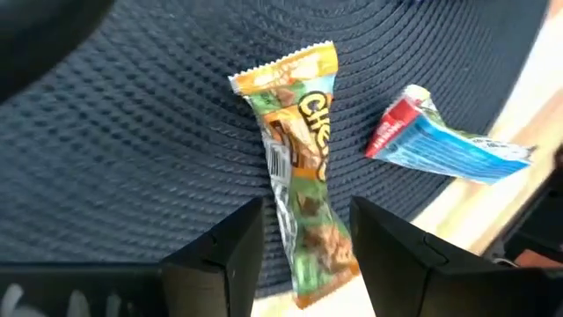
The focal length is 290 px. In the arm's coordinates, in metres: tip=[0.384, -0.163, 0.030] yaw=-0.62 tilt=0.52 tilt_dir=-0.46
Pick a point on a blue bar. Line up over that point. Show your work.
Blue bar: at (453, 145)
Going straight down, the gripper lands at: (300, 204)
Gap right in the picture ≈ 0.088 m
Gap up in the picture ≈ 0.016 m
Picture right, in the arm's axes = (cos(yaw), sin(yaw)) = (cos(-0.62), sin(-0.62)) = (0.814, -0.581)
Picture up, in the arm's axes = (-sin(yaw), cos(yaw)) = (0.581, 0.814)
Move = gap right · picture right + gap up · picture up = 0.088 · (0.814, -0.581) + 0.016 · (0.581, 0.814) = (0.081, -0.038) m
Goal = tip + move = (0.384, -0.163) + (0.081, -0.038) = (0.465, -0.201) m
Length of the move = √(0.081² + (-0.038)²) = 0.089 m
Lined up before the move (within 0.02 m)? 0.089 ≥ 0.02, so no
